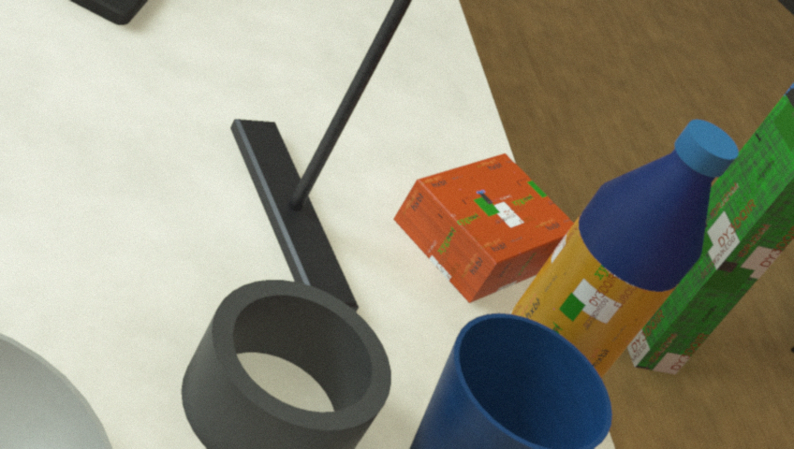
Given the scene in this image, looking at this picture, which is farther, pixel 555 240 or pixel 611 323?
pixel 555 240

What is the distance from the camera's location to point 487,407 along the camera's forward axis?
0.722m

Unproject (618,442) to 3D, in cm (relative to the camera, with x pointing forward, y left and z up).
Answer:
(210.8, -35.9, -35.4)

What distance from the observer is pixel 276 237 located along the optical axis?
2.577 ft

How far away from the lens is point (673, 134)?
2941 mm

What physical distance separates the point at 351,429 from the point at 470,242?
204 millimetres

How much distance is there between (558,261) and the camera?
72.3 centimetres

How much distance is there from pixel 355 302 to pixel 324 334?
0.062 metres

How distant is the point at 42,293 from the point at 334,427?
6.81 inches

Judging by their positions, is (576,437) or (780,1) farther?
(780,1)

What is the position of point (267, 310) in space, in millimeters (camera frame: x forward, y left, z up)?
(688, 69, -45)

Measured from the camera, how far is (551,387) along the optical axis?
0.704m

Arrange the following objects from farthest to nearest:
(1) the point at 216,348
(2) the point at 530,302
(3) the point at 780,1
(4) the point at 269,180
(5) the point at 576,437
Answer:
(3) the point at 780,1 → (4) the point at 269,180 → (2) the point at 530,302 → (5) the point at 576,437 → (1) the point at 216,348

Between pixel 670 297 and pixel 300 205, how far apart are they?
151.3cm

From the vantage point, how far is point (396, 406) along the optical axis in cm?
73.1

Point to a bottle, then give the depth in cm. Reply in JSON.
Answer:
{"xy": [629, 248], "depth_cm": 68.3}

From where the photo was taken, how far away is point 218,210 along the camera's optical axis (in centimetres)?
78.5

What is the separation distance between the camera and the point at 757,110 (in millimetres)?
3213
